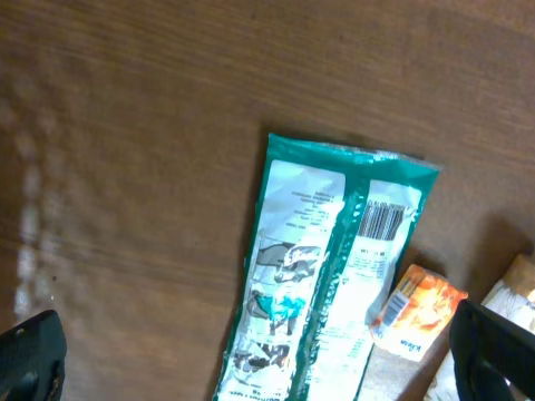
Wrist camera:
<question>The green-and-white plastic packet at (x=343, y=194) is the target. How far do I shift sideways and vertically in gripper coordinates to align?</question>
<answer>7.3 centimeters to the right / 4.6 centimeters down</answer>
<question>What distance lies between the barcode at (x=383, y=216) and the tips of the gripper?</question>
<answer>22.3 centimeters</answer>
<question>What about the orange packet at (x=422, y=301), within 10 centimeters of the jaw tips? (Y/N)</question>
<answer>N</answer>
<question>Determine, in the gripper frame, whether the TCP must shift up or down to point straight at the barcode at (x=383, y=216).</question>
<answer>down</answer>
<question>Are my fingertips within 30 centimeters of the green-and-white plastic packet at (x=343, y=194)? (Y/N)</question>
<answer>Y</answer>
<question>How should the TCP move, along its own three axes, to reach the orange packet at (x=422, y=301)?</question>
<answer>14.1 centimeters to the right / 13.0 centimeters down / 15.9 centimeters forward</answer>
